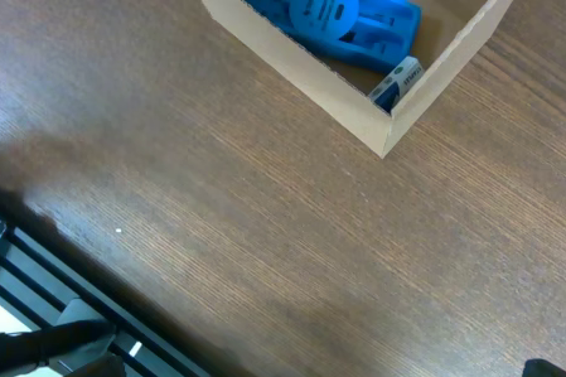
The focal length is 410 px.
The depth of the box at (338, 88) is 11 in.
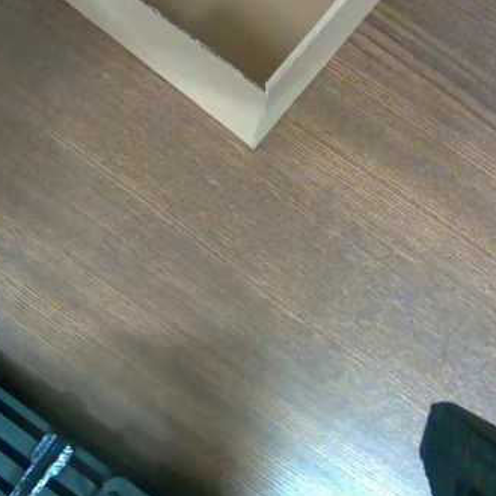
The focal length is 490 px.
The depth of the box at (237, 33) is 13 in.
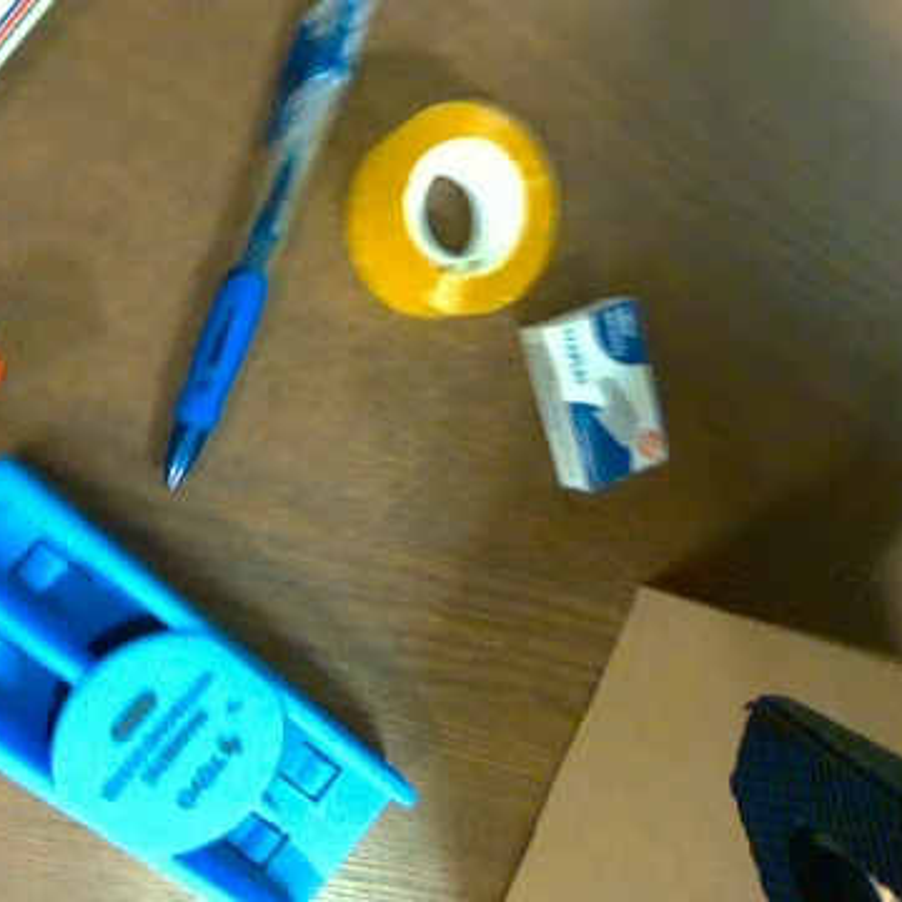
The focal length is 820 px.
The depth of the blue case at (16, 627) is 7 in.
